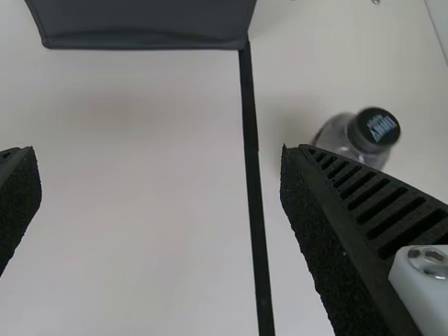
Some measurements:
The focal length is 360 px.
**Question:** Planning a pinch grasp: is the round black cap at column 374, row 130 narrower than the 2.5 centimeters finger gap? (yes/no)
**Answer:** no

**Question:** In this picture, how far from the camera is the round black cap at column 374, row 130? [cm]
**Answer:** 30.3 centimeters

